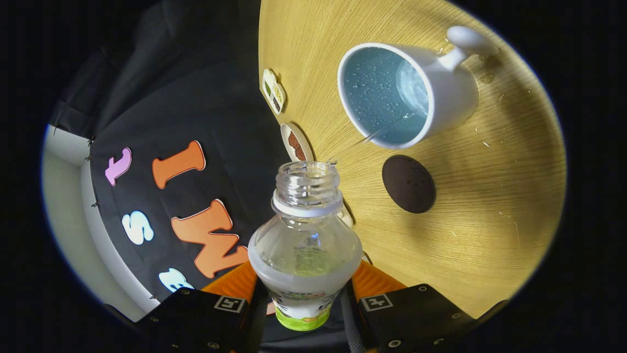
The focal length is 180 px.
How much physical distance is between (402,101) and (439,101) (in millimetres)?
95

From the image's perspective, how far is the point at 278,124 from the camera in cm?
72.6

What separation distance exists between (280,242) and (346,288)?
5.5cm

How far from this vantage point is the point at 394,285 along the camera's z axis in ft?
0.276

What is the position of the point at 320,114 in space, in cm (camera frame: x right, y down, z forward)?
(1.5, -14.2, 34.1)

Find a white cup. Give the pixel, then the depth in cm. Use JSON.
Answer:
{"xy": [407, 96], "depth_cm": 14.6}

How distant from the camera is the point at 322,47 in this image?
211mm

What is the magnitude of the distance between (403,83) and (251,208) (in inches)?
25.89

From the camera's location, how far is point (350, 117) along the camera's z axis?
0.453 ft

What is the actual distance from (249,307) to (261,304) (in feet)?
0.053

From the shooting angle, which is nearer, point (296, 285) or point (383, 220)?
point (296, 285)

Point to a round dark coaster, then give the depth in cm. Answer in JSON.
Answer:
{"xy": [408, 184], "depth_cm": 22.2}

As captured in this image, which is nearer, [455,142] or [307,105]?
[455,142]

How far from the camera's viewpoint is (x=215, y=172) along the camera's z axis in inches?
25.30

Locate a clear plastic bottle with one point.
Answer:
(305, 243)

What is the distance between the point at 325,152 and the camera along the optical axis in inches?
16.13

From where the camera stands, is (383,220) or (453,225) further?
(383,220)

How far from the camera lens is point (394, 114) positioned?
145mm

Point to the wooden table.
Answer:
[498,193]

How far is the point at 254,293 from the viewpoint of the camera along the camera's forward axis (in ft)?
0.268

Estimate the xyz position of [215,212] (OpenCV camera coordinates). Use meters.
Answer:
(-0.379, 0.161, 0.619)
